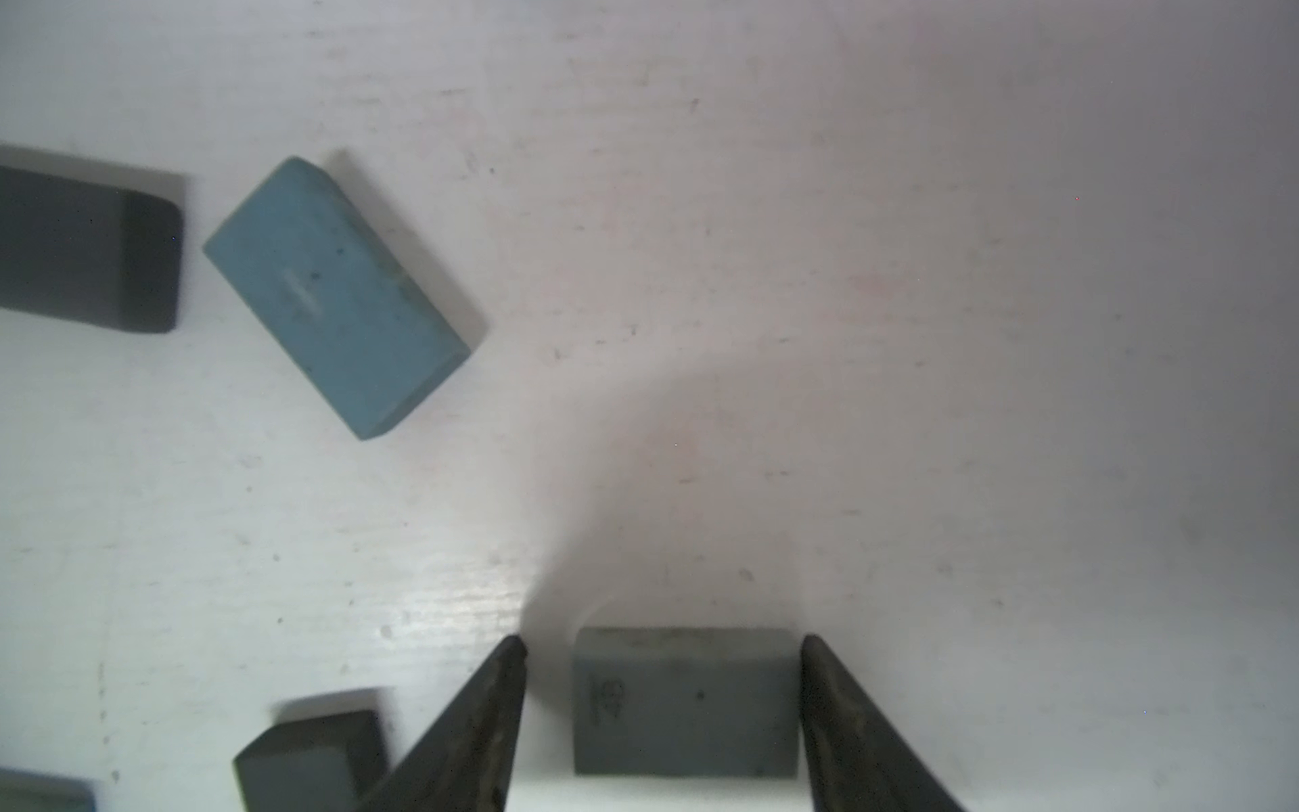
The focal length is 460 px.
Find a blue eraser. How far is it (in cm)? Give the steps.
Position in the image: (337, 296)
Opposite edges: (279, 343), (390, 251)
Span in the image = √((390 - 279)² + (343 - 251)²) = 144 px
True span ≈ 2.5 cm
Distance = focal length × true span / span in the image = 460 × 2.5 / 144 = 8.0 cm
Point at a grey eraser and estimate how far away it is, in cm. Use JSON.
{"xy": [685, 703], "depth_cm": 8.5}
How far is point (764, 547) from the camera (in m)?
0.095
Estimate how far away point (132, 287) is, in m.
0.083
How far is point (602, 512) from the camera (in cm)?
9.4
